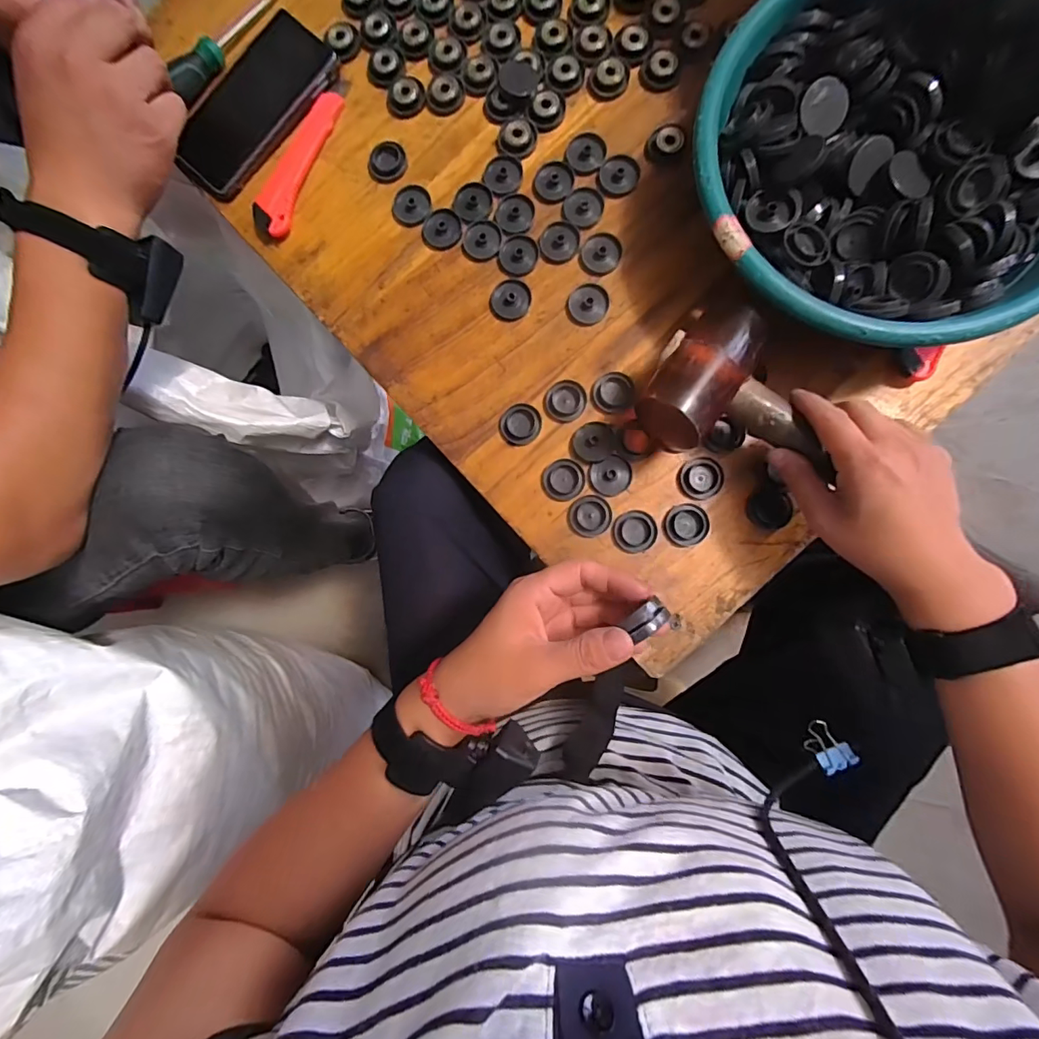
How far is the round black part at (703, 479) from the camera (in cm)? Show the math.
Edges: (678, 479), (724, 479)
Physical span parallel to the image plane: about 3.6 cm
Span in pixels = 724 - 678 = 46 px
Focal length: about 500 px
Distance from the camera = focal length * physical span / span in pixels = 500 * 3.6 / 46 = 39.1 cm
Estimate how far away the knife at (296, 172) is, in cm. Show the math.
Edges: (326, 92), (262, 239)
Physical span parallel to the image plane: about 13.9 cm
Span in pixels = sqrt((326 - 262)^2 + (239 - 92)^2) = 160 px
Distance from the camera = focal length * physical span / span in pixels = 500 * 13.9 / 160 = 43.4 cm
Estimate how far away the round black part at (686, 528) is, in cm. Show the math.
Edges: (663, 525), (710, 525)
Physical span parallel to the image plane: about 3.6 cm
Span in pixels = 710 - 663 = 47 px
Distance from the camera = focal length * physical span / span in pixels = 500 * 3.6 / 47 = 38.3 cm
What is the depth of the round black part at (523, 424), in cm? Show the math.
Edges: (499, 424), (541, 424)
Physical span parallel to the image plane: about 3.5 cm
Span in pixels = 541 - 499 = 42 px
Distance from the camera = focal length * physical span / span in pixels = 500 * 3.5 / 42 = 41.7 cm
